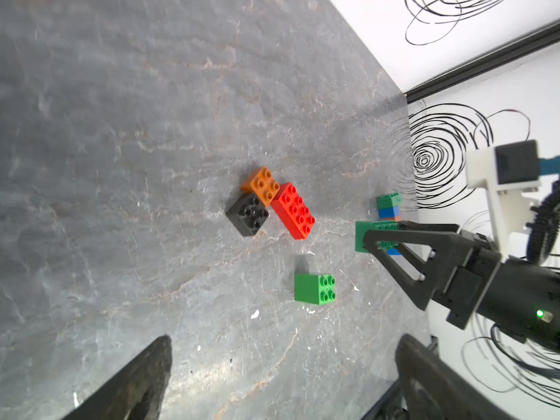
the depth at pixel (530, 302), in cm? 17.7 centimeters.
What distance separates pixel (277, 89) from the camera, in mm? 321 millimeters.
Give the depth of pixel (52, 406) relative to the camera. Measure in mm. 141 millimeters.
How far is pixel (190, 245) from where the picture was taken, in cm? 21.2 centimeters.
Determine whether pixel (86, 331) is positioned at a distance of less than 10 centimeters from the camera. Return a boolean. False
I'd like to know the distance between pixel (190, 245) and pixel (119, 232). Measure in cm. 5.5 centimeters.
